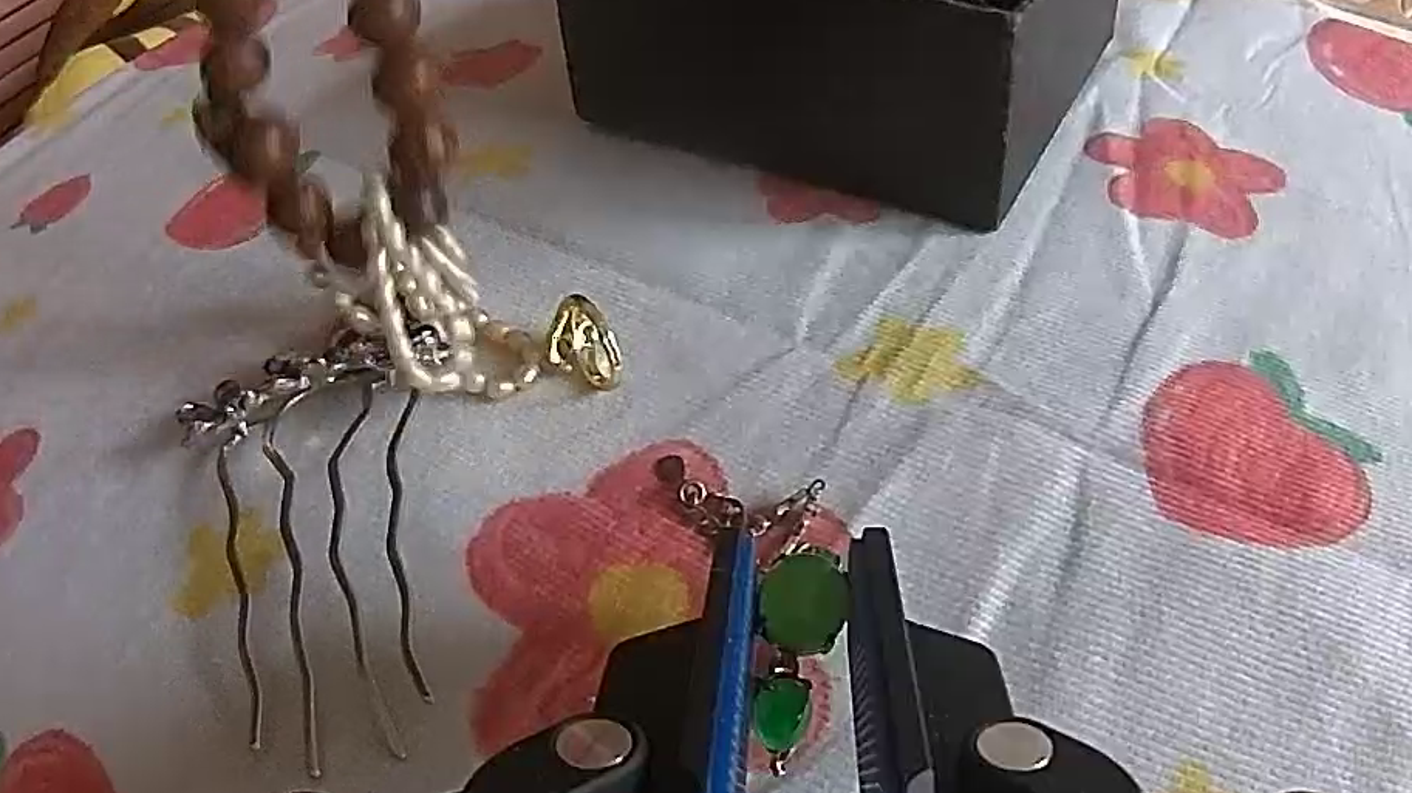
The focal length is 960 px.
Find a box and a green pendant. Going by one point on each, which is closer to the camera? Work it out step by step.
Box: pixel (715, 19), depth ≈ 22.0 cm
Green pendant: pixel (801, 605), depth ≈ 11.4 cm
Compare the depths: 11.4 < 22.0
Closer: green pendant
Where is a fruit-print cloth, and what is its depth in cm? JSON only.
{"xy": [1377, 430], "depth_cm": 16.9}
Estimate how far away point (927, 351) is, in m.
0.19
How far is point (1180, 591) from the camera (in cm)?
14.5
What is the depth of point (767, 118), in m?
0.23
